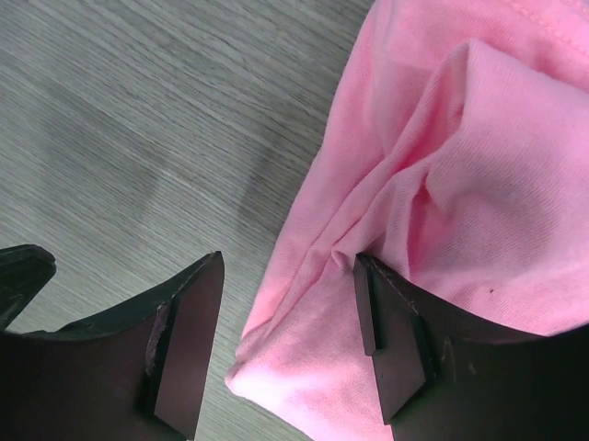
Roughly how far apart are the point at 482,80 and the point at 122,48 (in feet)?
0.450

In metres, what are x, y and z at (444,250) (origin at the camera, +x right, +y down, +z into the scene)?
(0.048, 0.010, 0.115)

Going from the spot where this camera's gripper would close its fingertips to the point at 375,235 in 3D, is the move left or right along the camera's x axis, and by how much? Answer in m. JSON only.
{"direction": "right", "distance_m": 0.031}

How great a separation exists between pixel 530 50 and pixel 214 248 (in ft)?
0.473

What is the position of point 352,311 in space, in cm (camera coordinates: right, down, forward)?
(2.4, 3.8, 15.0)

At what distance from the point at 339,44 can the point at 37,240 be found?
0.191m

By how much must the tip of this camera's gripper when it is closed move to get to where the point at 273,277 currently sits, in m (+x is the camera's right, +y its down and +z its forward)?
(-0.007, 0.008, 0.009)

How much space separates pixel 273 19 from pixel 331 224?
0.079 m

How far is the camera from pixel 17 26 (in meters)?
0.155

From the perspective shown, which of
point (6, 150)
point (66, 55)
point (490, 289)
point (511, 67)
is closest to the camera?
point (511, 67)

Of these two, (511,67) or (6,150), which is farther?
(6,150)

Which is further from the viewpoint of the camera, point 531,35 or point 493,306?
point 493,306

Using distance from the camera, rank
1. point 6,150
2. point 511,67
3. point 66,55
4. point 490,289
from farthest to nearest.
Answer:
point 6,150, point 66,55, point 490,289, point 511,67

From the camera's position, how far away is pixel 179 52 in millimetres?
143

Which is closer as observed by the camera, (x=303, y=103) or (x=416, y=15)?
(x=416, y=15)

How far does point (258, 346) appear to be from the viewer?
0.166 meters

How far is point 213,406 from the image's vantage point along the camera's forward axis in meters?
0.219

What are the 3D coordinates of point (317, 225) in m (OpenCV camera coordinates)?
(0.008, 0.002, 0.145)

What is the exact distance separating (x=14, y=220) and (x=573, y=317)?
272mm

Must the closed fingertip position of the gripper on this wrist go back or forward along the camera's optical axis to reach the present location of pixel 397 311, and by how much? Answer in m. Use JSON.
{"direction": "back", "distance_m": 0.056}

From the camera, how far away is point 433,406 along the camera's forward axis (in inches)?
2.80

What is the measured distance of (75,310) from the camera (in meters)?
0.215

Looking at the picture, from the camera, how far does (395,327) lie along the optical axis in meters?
0.095

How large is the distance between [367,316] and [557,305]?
2.87 inches

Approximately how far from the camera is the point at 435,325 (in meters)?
0.075

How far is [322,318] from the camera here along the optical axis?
152mm

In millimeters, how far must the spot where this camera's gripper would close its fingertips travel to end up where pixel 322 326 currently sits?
31
